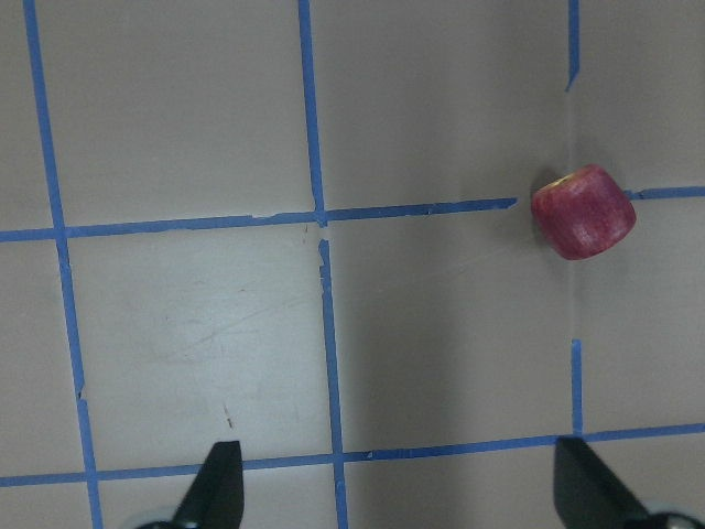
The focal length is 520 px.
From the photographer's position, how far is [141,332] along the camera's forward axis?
0.482 meters

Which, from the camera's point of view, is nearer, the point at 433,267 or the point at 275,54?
the point at 275,54

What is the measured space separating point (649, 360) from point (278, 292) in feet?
1.216

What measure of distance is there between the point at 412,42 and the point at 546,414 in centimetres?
37.7

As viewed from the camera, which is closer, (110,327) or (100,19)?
(100,19)

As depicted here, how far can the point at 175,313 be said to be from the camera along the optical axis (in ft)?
1.577

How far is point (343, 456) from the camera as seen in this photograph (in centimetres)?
51.0

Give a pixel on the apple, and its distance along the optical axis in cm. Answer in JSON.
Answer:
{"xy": [583, 213], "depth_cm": 43.2}

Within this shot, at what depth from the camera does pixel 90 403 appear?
491 millimetres

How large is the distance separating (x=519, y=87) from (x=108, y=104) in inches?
14.20

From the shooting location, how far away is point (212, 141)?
456mm

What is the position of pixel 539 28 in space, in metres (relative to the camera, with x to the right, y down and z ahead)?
(0.155, -0.205, 0.449)

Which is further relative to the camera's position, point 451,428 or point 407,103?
point 451,428

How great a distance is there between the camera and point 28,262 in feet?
1.533

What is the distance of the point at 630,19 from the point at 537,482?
44.9 centimetres

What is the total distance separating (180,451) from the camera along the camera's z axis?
0.503m

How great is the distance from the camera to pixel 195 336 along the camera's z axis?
0.485 meters

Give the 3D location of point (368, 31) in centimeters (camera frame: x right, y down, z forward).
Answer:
(0.6, -20.0, 44.5)
